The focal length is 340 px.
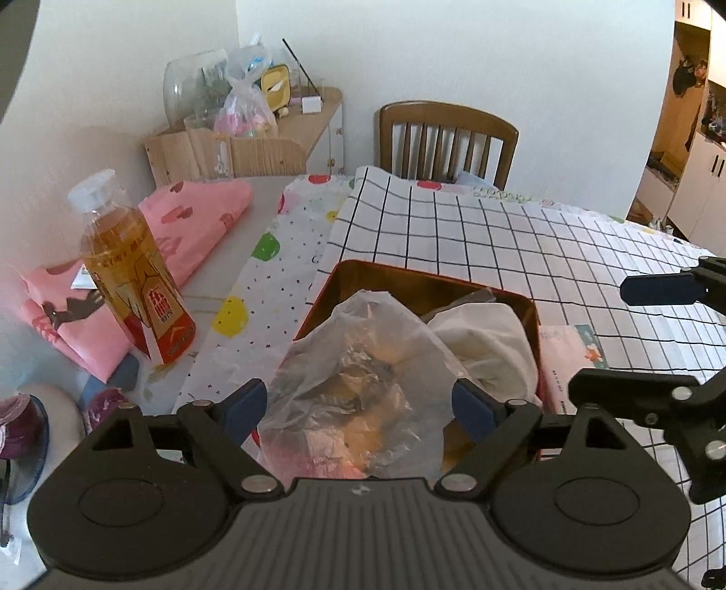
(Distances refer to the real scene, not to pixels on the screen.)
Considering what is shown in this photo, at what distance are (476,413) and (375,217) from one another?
0.37 m

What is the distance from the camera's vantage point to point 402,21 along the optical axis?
2.576 feet

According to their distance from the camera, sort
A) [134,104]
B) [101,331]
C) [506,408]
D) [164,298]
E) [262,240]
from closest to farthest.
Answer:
1. [506,408]
2. [164,298]
3. [101,331]
4. [262,240]
5. [134,104]

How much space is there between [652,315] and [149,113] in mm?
962

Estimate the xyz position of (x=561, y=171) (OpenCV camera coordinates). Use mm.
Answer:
(781, -505, 1079)

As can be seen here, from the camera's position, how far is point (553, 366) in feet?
0.88

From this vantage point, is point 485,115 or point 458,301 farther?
point 485,115

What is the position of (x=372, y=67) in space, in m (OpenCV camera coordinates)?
(0.041, -0.760, 0.911)

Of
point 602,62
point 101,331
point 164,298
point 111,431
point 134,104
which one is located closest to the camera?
point 111,431

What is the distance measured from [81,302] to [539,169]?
1.38 meters

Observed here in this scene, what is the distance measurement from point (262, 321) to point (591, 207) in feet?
4.65

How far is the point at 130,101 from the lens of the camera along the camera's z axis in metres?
0.47

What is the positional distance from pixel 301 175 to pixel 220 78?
0.989ft

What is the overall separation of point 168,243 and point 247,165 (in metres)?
0.24

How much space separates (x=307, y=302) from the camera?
353mm

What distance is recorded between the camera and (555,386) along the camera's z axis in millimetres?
252

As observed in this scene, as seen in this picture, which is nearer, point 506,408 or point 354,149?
point 506,408

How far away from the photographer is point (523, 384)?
0.18 m

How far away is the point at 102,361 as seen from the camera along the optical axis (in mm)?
274

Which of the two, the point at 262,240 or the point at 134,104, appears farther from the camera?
the point at 134,104

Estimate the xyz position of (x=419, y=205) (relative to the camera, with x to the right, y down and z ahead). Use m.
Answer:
(0.089, -0.145, 0.489)

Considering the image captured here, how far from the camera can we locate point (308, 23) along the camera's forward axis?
0.81 meters

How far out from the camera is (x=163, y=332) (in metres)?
0.27
